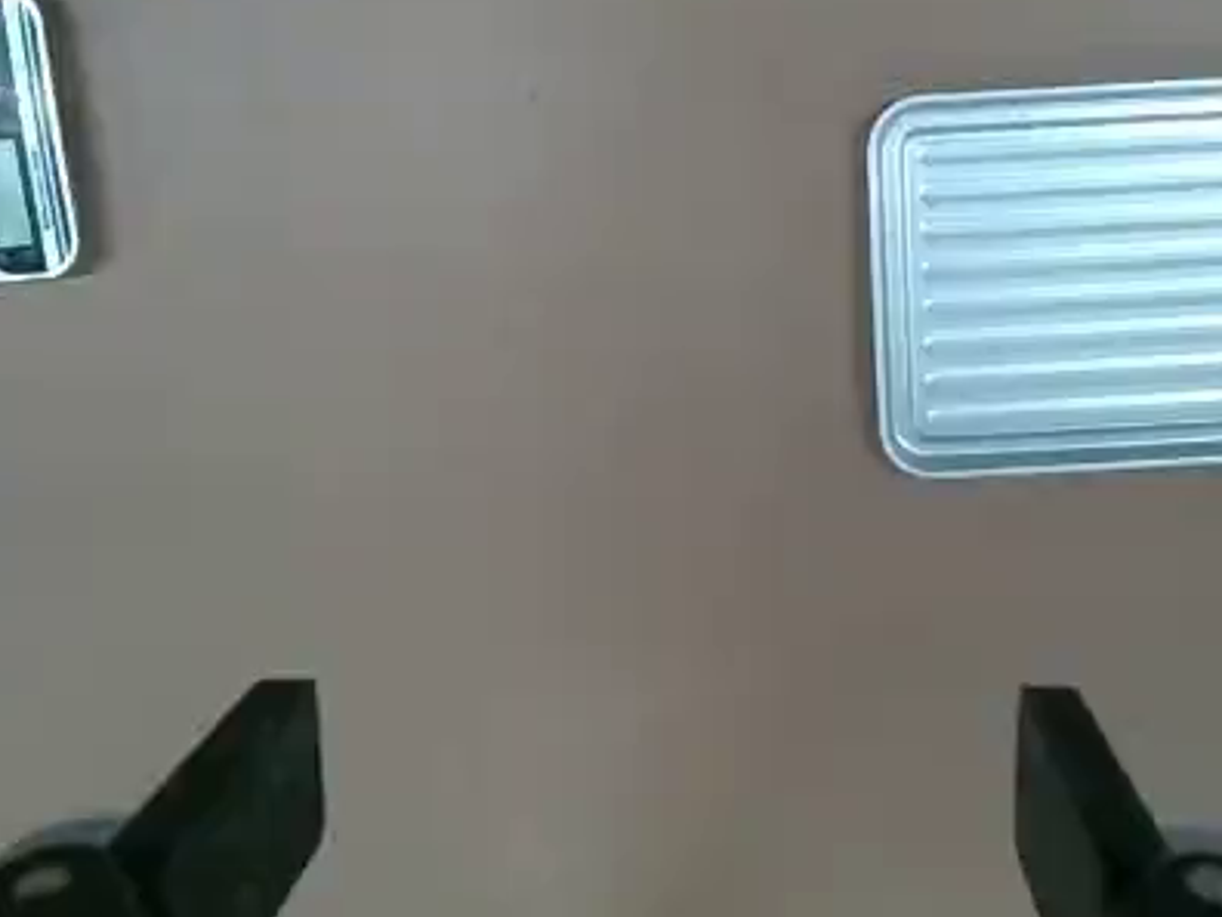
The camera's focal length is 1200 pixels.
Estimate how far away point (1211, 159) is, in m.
0.613
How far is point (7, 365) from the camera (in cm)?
63.8
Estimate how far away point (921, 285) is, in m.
0.623
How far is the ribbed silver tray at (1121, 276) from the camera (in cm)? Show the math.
Actual span ≈ 19.7 cm
Edge pixels: (1117, 87), (1135, 466)
Span in the image = √((1135 - 1117)² + (466 - 87)²) = 379 px
Depth = focal length · actual span / span in the image = 1200 · 19.7 / 379 = 62.4 cm
